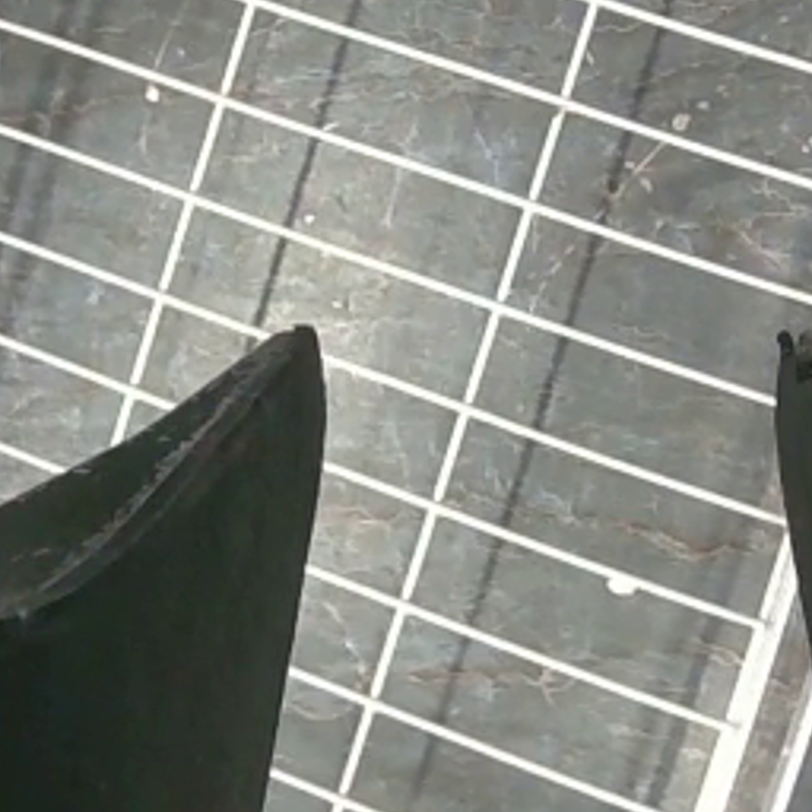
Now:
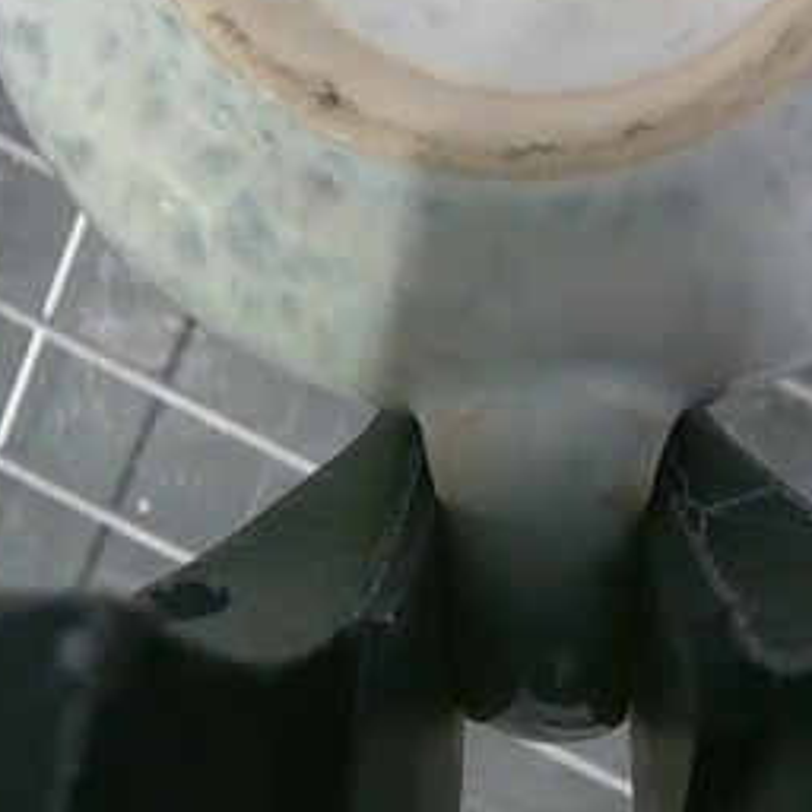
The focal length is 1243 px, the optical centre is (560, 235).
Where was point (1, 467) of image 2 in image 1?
[199, 206]
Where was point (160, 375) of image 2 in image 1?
[314, 118]
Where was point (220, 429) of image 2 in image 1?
[361, 153]
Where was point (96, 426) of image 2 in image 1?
[272, 164]
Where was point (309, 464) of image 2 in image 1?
[429, 166]
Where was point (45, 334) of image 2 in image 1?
[225, 105]
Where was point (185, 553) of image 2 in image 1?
[342, 251]
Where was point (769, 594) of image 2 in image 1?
on the gripper
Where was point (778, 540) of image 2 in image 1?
on the gripper
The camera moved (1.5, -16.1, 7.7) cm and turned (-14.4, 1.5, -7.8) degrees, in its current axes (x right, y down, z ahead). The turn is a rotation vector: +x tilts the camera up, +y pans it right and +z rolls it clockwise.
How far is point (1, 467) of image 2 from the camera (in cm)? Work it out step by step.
Match in image 1: (199, 206)
Lens distortion: small
Corrected for the turn = (199, 206) rotated by (14.4, -1.5, 7.8) degrees = (176, -171)
Disparity in y = -171 - 467 = -638 px
Pixels from centre = -171 - 235 = -406 px
Depth = (focal length · move down - pixels from centre · move ahead) / disparity = (1243 · (-16.1) - (-406) · 7.7) / (-638) = (-20012.3 - (-3126.2)) / (-638) = -16886.1 / (-638) = 26.5 cm
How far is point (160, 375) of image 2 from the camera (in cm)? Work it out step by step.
Match in image 1: (314, 118)
Lens distortion: small
Corrected for the turn = (314, 118) rotated by (14.4, -1.5, 7.8) degrees = (305, -251)
Disparity in y = -251 - 375 = -626 px
Pixels from centre = -251 - 235 = -486 px
Depth = (focal length · move down - pixels from centre · move ahead) / disparity = (1243 · (-16.1) - (-486) · 7.7) / (-626) = (-20012.3 - (-3742.2)) / (-626) = -16270.1 / (-626) = 26.0 cm
